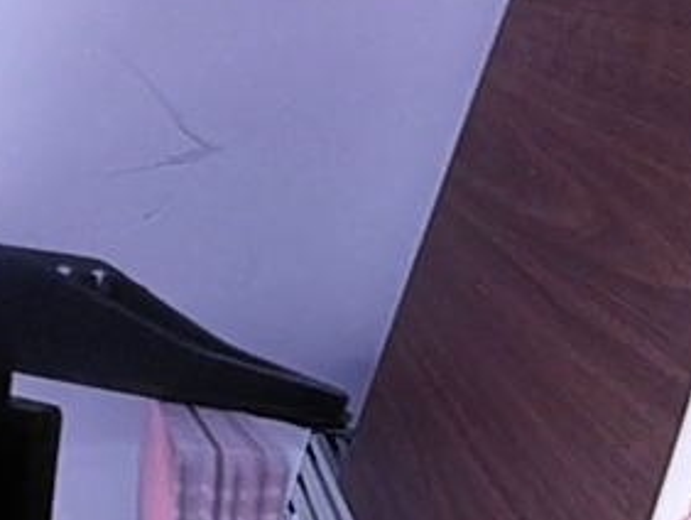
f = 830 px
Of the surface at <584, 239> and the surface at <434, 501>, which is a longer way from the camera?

The surface at <434, 501>.

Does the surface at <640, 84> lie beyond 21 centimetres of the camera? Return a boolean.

True

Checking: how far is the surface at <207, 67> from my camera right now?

53.4 centimetres.

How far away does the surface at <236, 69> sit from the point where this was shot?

54.0 centimetres.

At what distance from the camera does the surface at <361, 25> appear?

54.1 centimetres.

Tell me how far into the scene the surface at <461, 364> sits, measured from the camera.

47.2 centimetres.

